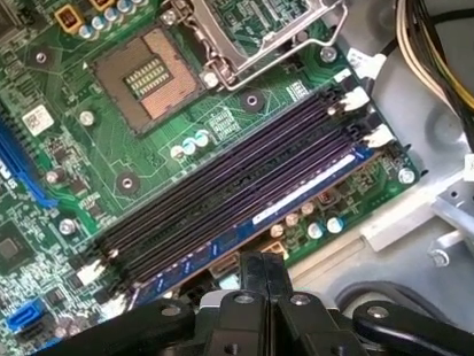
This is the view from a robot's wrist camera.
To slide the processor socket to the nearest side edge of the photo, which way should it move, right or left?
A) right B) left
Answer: B)
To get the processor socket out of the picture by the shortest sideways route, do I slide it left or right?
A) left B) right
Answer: A)
